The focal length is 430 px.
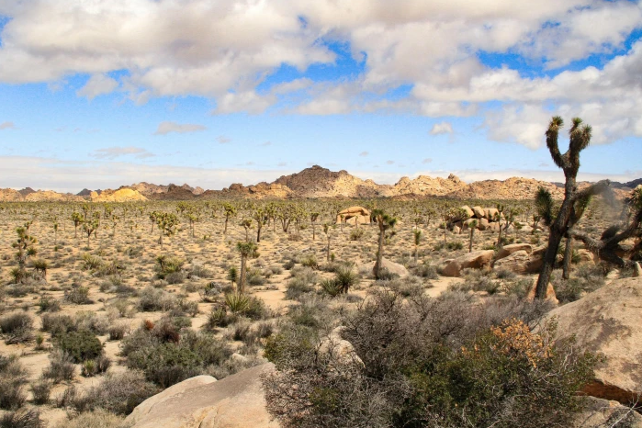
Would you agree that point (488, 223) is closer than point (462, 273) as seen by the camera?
No

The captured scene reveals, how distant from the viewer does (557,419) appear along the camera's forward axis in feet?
14.2

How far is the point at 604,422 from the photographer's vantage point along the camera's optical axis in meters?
4.49

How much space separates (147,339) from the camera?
463 inches

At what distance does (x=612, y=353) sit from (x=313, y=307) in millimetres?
10792

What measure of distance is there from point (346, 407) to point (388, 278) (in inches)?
796

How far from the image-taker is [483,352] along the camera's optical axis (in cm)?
479

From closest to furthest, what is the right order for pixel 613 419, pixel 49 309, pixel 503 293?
pixel 613 419, pixel 49 309, pixel 503 293

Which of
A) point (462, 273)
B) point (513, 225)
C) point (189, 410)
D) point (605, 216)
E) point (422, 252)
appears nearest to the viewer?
point (189, 410)

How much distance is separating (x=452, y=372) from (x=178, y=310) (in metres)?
13.4

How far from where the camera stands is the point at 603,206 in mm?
12573

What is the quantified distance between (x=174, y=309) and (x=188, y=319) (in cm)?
194

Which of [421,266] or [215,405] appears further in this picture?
[421,266]

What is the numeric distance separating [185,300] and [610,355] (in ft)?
50.6

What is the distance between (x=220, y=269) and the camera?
2830 cm

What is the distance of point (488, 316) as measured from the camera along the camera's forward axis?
9529 millimetres

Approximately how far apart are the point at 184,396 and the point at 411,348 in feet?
13.4

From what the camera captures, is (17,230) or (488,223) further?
(488,223)

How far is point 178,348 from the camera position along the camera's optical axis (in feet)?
34.4

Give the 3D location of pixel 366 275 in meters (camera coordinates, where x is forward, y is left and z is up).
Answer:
(25.73, -2.73, -3.68)

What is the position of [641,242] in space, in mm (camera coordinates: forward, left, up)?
(12990, -9477, -837)

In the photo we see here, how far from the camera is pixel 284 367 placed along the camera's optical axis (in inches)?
197

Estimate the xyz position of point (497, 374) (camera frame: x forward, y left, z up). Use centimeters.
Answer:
(439, -178, -162)
